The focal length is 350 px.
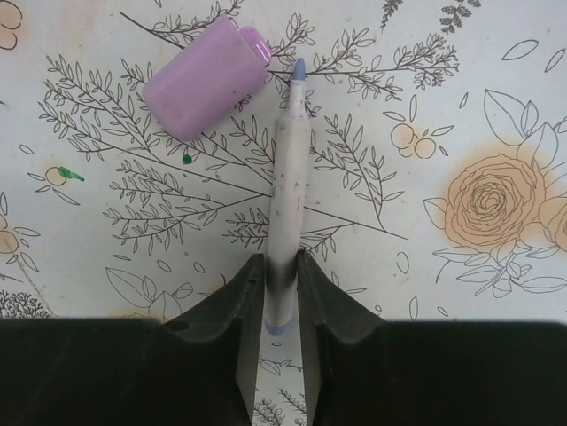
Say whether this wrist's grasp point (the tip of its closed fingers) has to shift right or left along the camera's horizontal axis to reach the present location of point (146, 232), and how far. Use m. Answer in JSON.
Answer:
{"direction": "left", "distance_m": 0.057}

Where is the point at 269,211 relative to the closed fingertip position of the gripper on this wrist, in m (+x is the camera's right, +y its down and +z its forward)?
(-0.004, -0.021, -0.005)

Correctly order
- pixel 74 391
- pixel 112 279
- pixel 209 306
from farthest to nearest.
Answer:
pixel 112 279 → pixel 209 306 → pixel 74 391

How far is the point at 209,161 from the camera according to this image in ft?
0.454

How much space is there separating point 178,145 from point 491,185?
12.6cm

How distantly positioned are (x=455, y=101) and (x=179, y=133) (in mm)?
102

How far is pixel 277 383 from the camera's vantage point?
174mm

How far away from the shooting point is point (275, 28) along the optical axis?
4.82 inches

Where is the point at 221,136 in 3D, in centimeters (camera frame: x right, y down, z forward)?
(-2.4, -3.1, 13.5)

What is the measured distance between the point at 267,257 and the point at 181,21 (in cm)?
9.5

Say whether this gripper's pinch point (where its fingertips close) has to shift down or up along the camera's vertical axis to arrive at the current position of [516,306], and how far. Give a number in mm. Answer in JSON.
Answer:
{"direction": "down", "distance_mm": 22}

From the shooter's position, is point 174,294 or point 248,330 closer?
point 248,330

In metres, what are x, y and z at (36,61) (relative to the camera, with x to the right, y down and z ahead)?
(-0.091, -0.057, 0.127)

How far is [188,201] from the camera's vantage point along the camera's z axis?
14.4cm

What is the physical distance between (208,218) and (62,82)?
0.075m

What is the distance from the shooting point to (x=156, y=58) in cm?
12.6

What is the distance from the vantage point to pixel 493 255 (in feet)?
0.491

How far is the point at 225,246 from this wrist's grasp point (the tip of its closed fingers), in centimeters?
2.5

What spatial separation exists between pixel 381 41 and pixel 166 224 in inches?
4.32

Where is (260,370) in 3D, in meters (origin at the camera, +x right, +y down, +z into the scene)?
(-0.012, 0.076, 0.172)

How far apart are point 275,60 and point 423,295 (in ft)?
0.387

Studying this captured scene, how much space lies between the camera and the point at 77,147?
137 mm

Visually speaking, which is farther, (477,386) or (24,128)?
(24,128)

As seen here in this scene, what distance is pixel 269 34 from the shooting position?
0.123m

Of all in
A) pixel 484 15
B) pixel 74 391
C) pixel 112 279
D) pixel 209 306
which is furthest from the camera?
pixel 112 279

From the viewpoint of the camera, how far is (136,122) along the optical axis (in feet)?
0.439

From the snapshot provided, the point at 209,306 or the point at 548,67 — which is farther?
the point at 548,67
